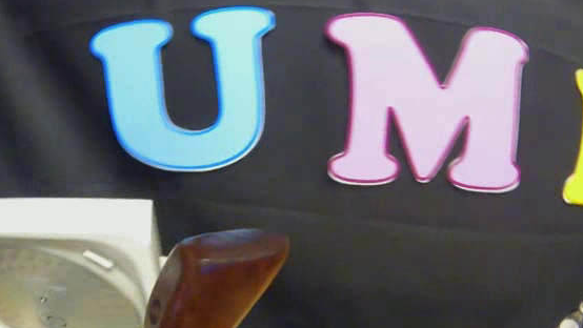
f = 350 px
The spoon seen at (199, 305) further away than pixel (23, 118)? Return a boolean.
false

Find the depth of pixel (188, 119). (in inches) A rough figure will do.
22 inches

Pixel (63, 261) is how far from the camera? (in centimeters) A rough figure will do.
21 centimeters

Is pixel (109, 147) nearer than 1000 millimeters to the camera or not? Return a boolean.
true

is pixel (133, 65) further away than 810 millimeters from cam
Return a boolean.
false

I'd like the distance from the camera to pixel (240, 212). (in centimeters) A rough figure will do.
59 centimeters

